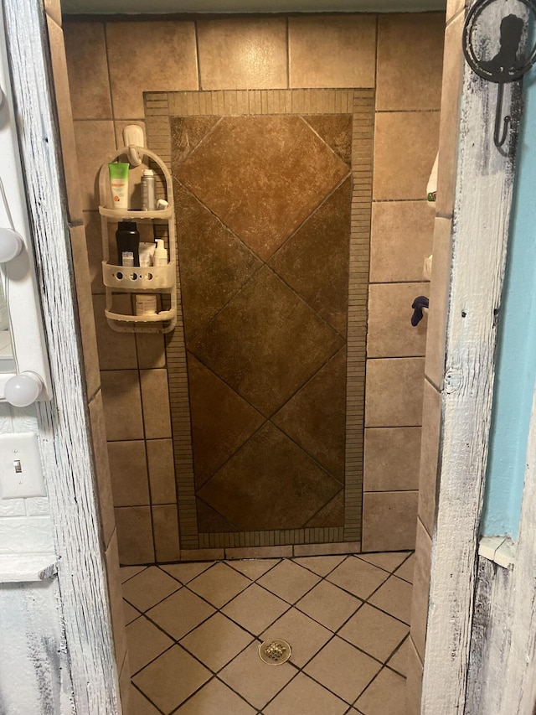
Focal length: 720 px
Operator: Give me the width of the dark bottle at pixel (127, 244), please. Reply in plain English.
Robot: I'd say 7 cm.
Operator: Give me the width of the hanging shower caddy, please. Reply in plain English.
Robot: I'd say 24 cm.
Operator: Give me the range from the camera to the dark bottle at pixel (127, 244). Reply in plain English.
Robot: The camera is 241 cm from the dark bottle at pixel (127, 244).
Operator: Measure the hanging shower caddy for me, longest side. Reply in plain English.
Robot: Somewhere around 63 cm.
Operator: Estimate depth: the hanging shower caddy. Reply in plain English.
Robot: It's about 239 cm away.
